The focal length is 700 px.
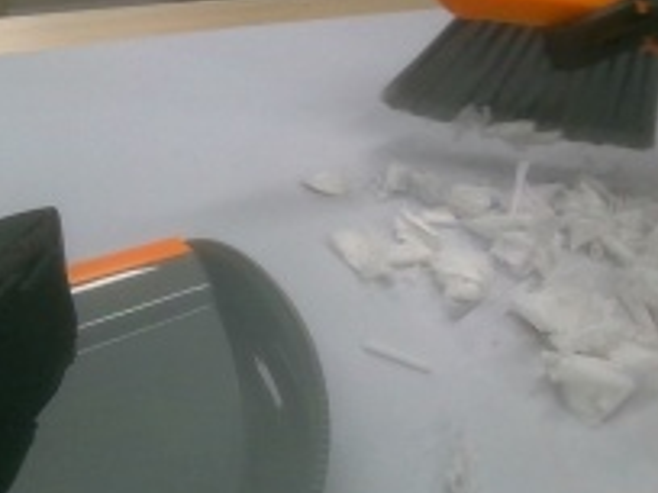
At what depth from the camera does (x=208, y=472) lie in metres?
0.201

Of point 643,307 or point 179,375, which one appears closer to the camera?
point 179,375

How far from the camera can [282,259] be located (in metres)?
0.281

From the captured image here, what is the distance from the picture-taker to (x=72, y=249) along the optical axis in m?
0.264

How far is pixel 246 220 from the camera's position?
29.7cm

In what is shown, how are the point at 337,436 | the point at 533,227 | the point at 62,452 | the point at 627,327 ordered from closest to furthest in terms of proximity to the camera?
the point at 62,452, the point at 337,436, the point at 627,327, the point at 533,227

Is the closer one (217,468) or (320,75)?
(217,468)

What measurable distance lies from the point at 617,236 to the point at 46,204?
249 millimetres

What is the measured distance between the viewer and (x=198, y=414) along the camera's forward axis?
0.215 meters

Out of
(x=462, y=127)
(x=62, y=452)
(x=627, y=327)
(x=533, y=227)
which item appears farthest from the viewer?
(x=462, y=127)

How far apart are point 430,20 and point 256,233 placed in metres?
0.308

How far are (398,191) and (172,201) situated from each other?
0.346 ft

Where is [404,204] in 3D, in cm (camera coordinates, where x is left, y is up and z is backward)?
(-3.5, 2.0, -32.4)

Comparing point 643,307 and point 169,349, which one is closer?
point 169,349

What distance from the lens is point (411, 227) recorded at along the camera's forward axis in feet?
1.019

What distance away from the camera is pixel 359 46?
1.514 feet

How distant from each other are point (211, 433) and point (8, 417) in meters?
0.139

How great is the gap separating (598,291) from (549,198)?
66 mm

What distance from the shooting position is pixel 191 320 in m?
0.242

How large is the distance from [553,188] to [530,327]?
4.26 inches

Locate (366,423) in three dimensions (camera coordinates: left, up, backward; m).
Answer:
(-0.011, -0.056, -0.226)

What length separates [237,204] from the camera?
30.4 centimetres

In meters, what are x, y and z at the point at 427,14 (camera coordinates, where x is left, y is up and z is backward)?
(-0.077, 0.182, -0.539)
